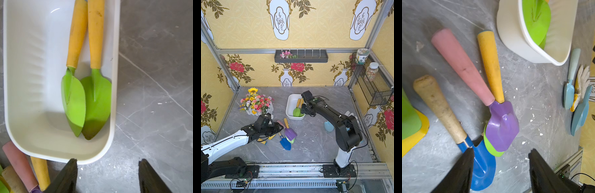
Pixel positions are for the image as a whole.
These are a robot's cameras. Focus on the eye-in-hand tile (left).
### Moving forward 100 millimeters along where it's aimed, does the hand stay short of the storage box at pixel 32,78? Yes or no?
yes

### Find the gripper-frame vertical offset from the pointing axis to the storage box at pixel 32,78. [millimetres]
Jog 34 millimeters up.

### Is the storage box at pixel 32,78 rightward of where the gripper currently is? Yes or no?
no

